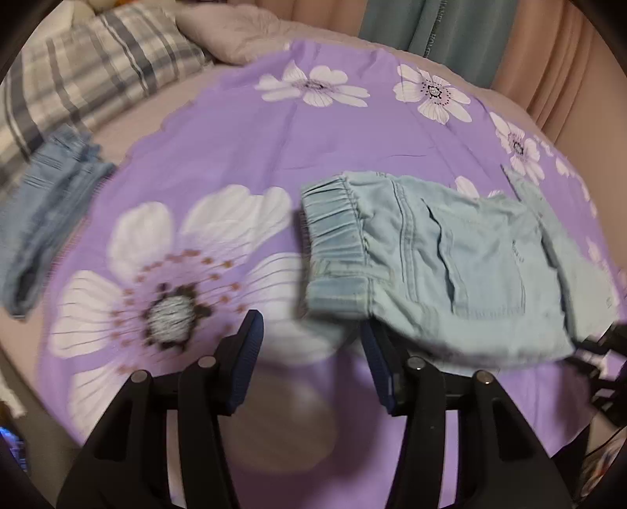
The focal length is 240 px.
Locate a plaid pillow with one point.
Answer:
[98, 67]

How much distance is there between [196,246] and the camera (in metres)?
0.167

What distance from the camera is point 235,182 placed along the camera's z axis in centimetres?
21.3

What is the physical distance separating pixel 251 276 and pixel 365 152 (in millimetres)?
219

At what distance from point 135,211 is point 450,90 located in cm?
74.4

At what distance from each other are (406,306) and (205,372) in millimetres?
97

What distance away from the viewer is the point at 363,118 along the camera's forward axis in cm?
35.7

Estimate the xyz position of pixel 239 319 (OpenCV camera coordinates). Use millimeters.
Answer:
(-47, 39, 141)

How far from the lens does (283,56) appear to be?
1.292 ft

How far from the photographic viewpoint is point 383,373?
7.5cm

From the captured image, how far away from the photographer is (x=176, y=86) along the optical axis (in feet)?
1.244

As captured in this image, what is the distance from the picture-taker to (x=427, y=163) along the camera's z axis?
0.994 feet

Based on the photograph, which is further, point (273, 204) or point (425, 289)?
point (273, 204)

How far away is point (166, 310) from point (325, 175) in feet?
0.629

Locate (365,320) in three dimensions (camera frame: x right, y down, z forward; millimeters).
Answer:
(25, 32, 114)

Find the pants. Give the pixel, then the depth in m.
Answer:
(443, 266), 0.141 m

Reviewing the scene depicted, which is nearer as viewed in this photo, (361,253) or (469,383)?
(469,383)

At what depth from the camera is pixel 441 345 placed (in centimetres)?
11.2

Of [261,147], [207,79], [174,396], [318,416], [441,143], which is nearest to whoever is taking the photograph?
[174,396]
